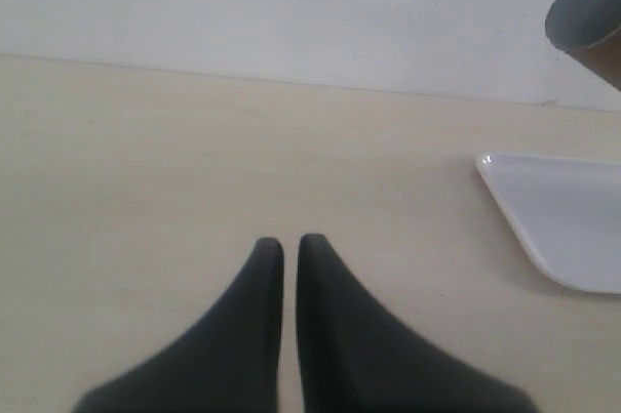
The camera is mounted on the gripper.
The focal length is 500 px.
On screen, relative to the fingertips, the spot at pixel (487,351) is lower.
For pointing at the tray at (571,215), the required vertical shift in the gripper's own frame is down.
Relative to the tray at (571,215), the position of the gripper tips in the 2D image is lower.
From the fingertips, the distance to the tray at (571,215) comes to 44 centimetres.
